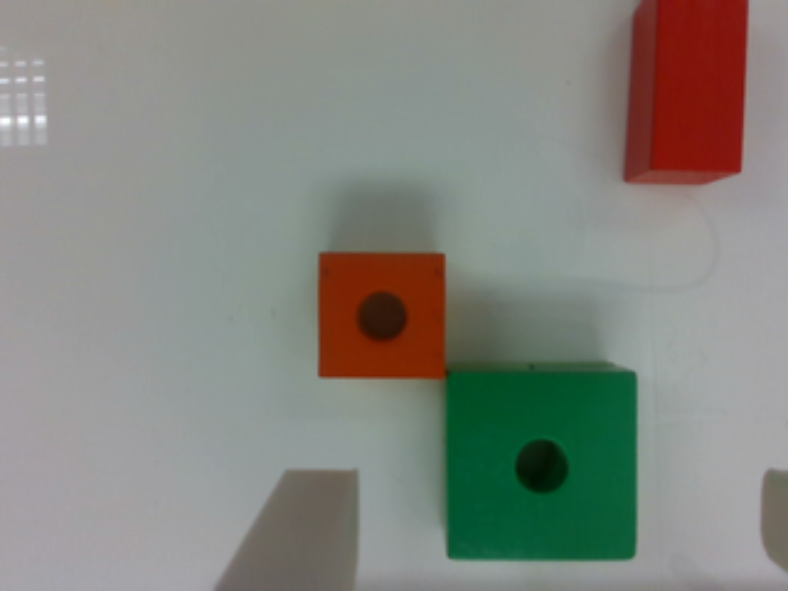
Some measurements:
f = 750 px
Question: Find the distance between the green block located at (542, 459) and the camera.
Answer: 0.242 m

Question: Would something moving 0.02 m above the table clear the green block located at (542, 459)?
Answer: no

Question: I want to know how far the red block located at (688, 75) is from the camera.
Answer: 0.234 m

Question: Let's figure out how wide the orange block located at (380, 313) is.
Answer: 0.037 m

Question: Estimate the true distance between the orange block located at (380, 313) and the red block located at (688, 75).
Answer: 0.120 m

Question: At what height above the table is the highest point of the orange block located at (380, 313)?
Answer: 0.033 m

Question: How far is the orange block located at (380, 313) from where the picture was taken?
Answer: 0.233 m

